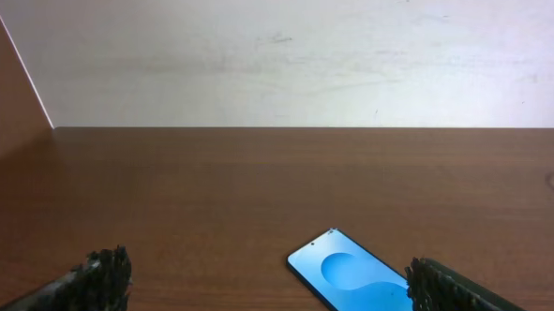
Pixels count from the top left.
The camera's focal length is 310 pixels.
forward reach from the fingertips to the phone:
13 cm
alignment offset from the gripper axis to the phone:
8 cm to the right, 16 cm down
